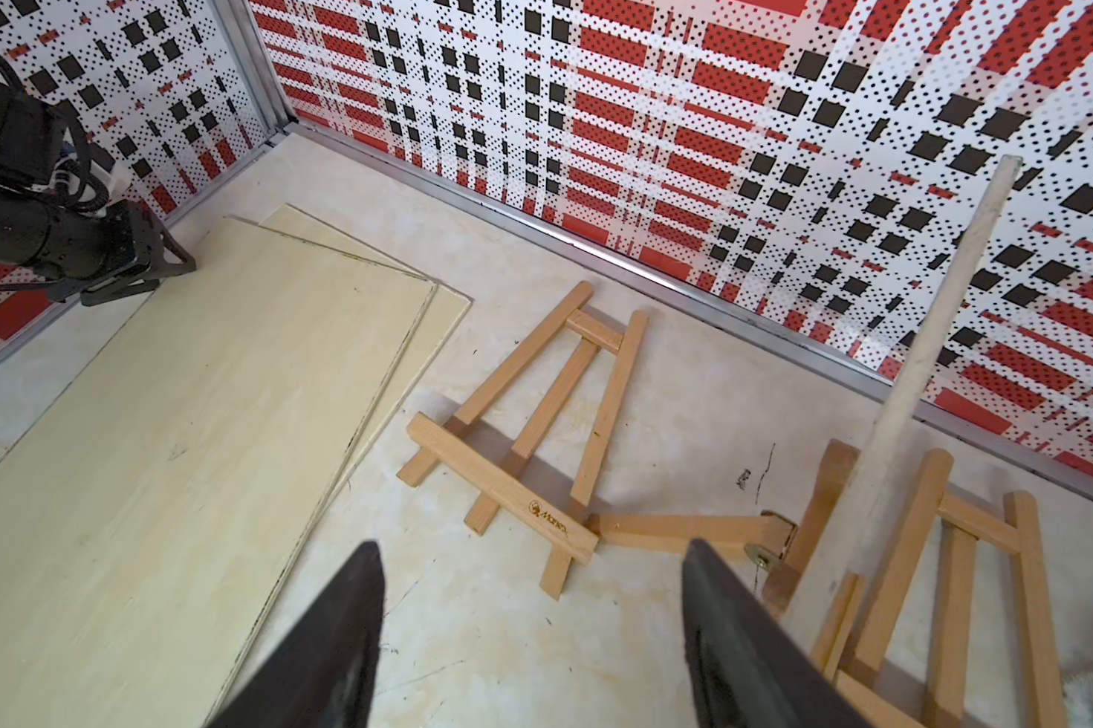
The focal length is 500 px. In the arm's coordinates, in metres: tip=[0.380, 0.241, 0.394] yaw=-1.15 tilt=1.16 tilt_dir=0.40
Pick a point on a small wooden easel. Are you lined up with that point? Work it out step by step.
Small wooden easel: at (507, 493)
Where the gripper would land if it went straight down: (503, 696)
Offset right in the image ≈ -0.001 m
Offset up in the image ≈ 0.128 m
Image right, in the arm's axes = (cos(yaw), sin(yaw)) = (cos(-1.15), sin(-1.15)) = (0.408, -0.913)
Image up, in the arm's axes = (-sin(yaw), cos(yaw)) = (0.913, 0.408)
Move = offset right × image right + offset up × image up = -0.001 × (0.408, -0.913) + 0.128 × (0.913, 0.408) = (0.116, 0.053) m
New position = tip + move = (0.380, 0.241) + (0.116, 0.053) = (0.496, 0.294) m
Length of the move = √(0.116² + 0.053²) = 0.128 m
Lined up (within 0.02 m)? 0.128 ≥ 0.02, so no
